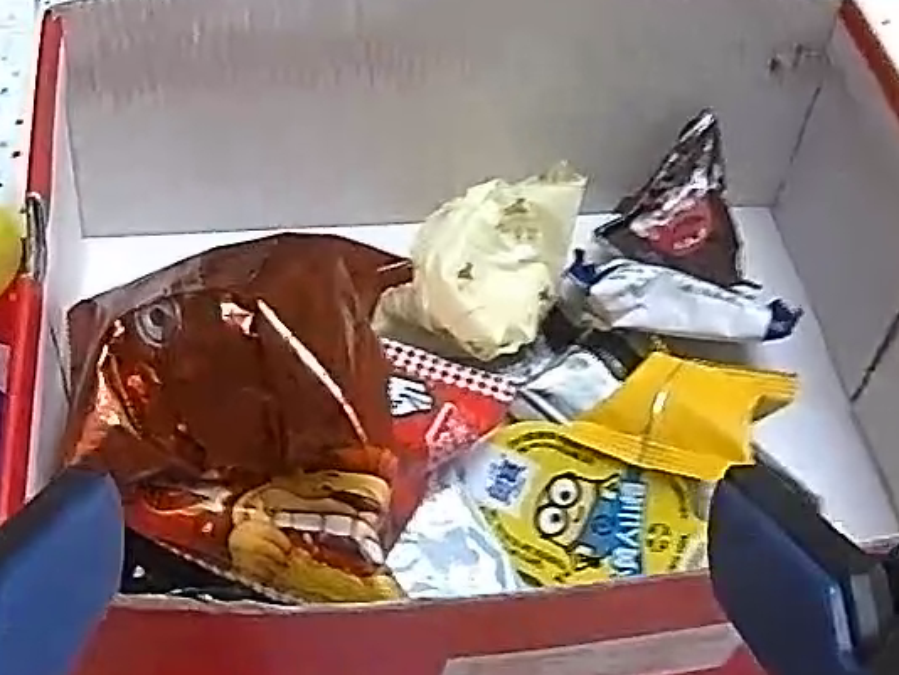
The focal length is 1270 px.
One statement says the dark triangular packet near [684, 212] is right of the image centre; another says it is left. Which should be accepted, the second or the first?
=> the first
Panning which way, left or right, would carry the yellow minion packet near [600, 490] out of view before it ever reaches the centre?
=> left
